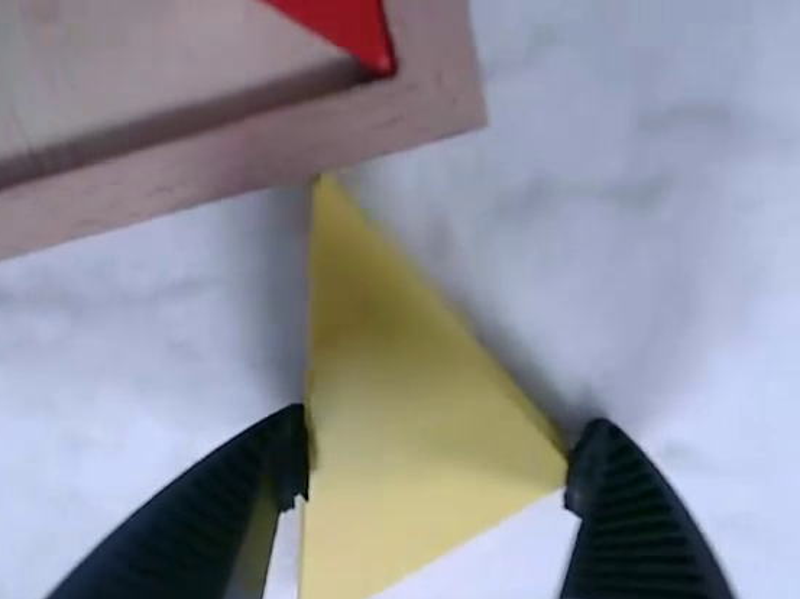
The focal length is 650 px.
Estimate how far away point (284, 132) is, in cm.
10.3
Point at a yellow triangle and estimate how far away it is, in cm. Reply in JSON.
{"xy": [431, 447], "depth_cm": 13.0}
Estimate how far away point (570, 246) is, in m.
0.12
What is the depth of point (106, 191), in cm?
11.2
